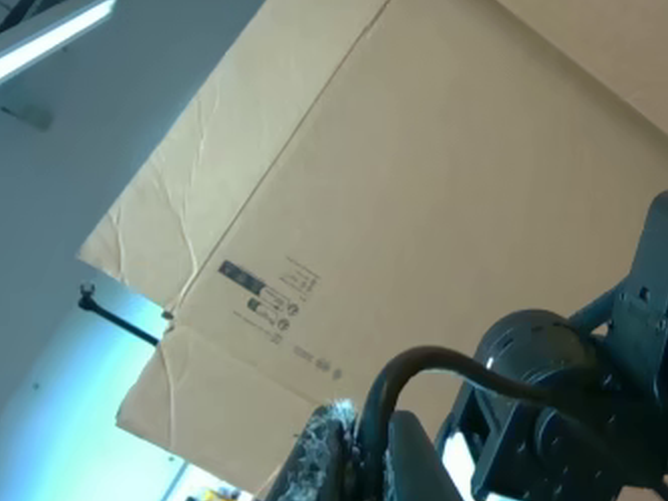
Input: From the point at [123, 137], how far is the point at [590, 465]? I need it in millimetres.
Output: 3458mm
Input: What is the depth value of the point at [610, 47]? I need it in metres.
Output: 0.828m
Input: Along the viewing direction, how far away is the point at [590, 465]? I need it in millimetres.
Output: 257mm
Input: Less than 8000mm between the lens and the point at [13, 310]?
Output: yes
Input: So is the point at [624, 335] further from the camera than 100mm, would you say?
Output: yes
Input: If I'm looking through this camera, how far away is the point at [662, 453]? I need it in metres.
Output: 0.257m
